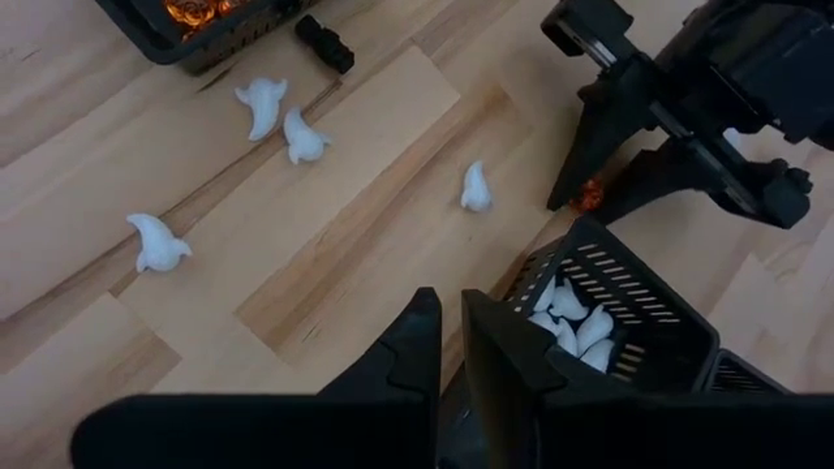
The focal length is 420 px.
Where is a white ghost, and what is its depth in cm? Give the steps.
Location: (163, 248)
Opposite edges: (156, 217), (166, 270)
Size in the image = sqrt((166 - 156)^2 + (270 - 217)^2) = 54 px
Real size ≈ 2.5 cm
Depth = focal length * real size / size in the image = 420 * 2.5 / 54 = 19.4 cm
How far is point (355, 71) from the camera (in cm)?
23.6
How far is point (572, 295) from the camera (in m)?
0.252
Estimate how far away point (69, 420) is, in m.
0.182
